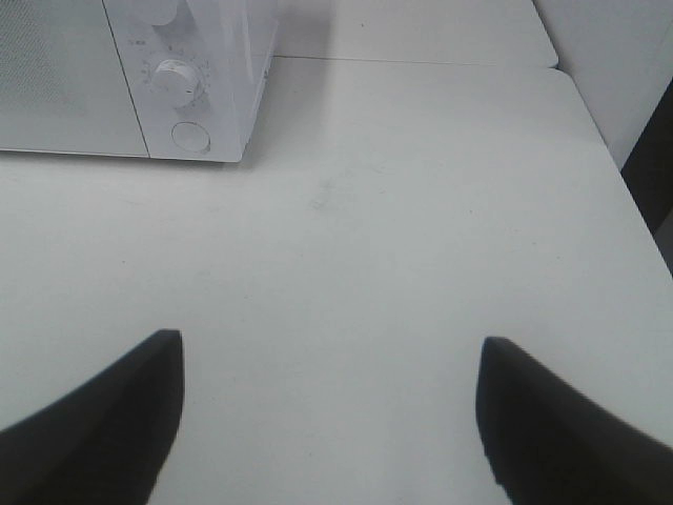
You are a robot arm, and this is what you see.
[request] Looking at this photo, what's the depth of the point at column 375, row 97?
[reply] 25.1 in
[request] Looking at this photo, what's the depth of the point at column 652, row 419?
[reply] 14.5 in
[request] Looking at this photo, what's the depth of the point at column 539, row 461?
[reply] 3.6 in
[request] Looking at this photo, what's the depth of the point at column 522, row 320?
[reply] 16.6 in
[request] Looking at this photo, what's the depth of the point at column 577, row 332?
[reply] 16.3 in
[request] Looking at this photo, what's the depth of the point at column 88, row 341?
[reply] 16.0 in
